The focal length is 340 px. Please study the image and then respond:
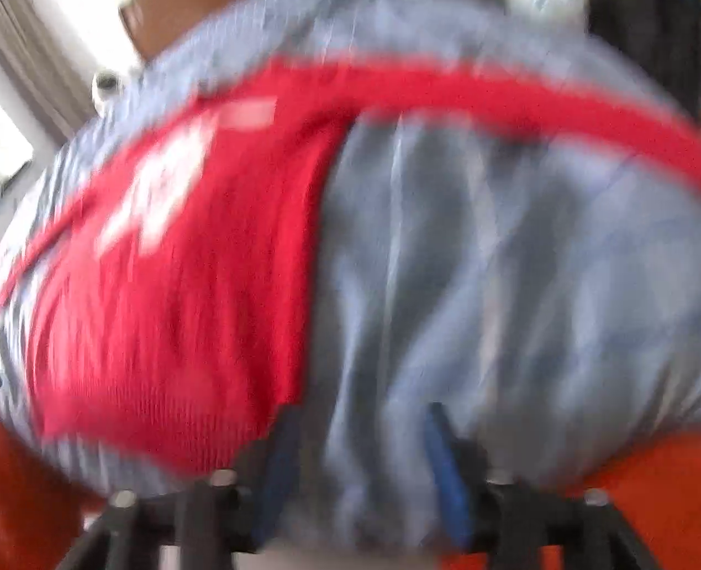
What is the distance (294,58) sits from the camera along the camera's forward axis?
0.459 metres

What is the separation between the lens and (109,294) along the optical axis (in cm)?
22.1

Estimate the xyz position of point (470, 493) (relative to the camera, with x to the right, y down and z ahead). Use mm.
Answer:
(29, 50, 68)

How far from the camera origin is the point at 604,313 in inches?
4.75

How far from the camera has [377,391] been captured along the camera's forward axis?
15.1 cm

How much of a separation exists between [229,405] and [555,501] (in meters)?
0.153

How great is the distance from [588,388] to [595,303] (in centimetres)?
4.0

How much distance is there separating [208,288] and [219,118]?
27.3cm

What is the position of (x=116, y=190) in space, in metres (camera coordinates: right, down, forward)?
(-0.289, -0.127, 0.343)

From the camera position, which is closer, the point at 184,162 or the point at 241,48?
the point at 184,162

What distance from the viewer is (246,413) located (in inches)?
6.24

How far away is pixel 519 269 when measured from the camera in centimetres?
15.7

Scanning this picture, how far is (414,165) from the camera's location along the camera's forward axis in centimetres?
21.2

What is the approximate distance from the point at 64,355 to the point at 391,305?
279mm

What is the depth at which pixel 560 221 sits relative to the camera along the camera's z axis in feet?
0.564

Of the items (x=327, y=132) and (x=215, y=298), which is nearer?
(x=215, y=298)

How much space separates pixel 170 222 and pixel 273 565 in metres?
0.620

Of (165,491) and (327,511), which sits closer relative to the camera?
(327,511)

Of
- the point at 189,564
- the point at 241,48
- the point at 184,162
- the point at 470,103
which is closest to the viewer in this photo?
the point at 189,564

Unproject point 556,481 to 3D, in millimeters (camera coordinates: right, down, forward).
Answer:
(89, 82, 109)

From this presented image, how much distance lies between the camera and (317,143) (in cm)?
24.3

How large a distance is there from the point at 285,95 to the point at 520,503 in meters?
0.398

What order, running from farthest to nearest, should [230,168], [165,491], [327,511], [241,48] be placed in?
1. [241,48]
2. [230,168]
3. [165,491]
4. [327,511]
